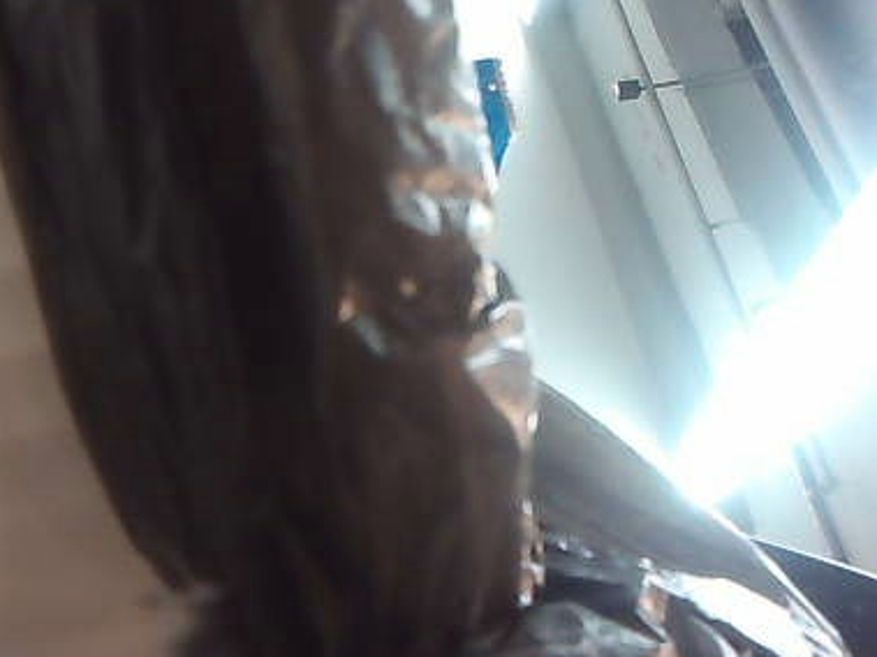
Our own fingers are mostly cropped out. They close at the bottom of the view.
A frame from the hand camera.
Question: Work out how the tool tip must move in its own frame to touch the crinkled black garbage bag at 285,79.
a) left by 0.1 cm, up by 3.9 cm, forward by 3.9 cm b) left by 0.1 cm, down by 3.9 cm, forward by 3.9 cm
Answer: a

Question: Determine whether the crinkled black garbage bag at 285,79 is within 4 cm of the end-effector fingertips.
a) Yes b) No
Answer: b

